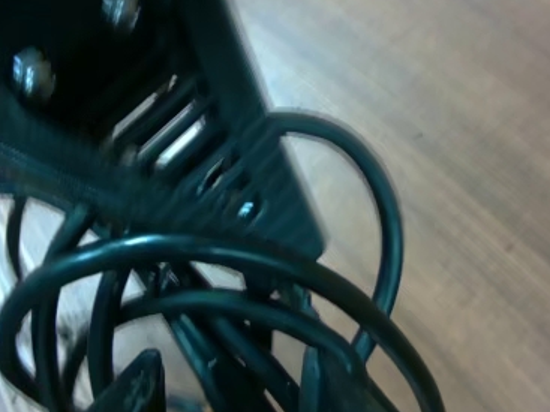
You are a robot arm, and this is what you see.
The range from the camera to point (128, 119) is 9.9 cm.
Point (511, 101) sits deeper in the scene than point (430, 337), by 6.9 cm.
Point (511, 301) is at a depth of 33.0 cm.
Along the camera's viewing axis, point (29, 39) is 8.5 cm out.
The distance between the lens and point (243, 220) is 9.9 cm.
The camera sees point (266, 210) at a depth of 10.0 cm.
